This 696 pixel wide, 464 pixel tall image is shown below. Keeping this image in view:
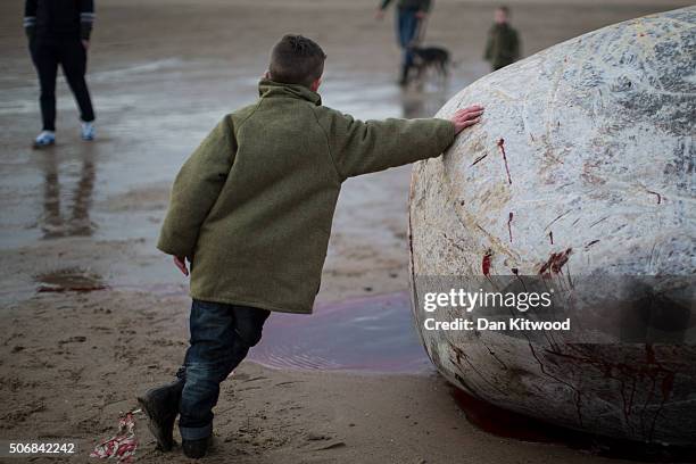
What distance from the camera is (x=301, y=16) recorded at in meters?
23.5

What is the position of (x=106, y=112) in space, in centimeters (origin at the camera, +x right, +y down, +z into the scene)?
(-289, -144, 1138)

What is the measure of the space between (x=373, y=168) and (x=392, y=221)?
11.5ft

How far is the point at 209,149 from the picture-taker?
338cm

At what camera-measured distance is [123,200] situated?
7.34 metres

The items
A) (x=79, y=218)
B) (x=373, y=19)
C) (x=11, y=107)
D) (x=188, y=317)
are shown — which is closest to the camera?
(x=188, y=317)

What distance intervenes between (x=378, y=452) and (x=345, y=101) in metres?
9.08

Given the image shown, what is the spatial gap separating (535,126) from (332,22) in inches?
776

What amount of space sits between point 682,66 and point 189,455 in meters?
2.25

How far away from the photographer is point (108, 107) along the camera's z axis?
11.7 m

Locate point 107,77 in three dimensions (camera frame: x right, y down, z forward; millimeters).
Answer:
(-3535, -2265, 13977)

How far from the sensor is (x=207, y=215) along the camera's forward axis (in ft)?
11.2

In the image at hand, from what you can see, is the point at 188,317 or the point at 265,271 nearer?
the point at 265,271

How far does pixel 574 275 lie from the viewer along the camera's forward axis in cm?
312

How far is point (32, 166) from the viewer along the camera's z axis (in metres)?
8.34

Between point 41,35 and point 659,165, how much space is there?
7507 mm

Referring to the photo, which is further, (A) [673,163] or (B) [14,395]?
(B) [14,395]

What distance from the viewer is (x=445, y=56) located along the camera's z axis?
14711mm

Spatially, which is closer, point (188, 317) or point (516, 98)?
point (516, 98)

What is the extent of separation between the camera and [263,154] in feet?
11.0

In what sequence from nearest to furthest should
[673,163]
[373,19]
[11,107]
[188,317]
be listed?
[673,163]
[188,317]
[11,107]
[373,19]

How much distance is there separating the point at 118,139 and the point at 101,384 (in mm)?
6074

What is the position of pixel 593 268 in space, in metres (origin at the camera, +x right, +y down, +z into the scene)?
(0.80, 0.12, 3.09)
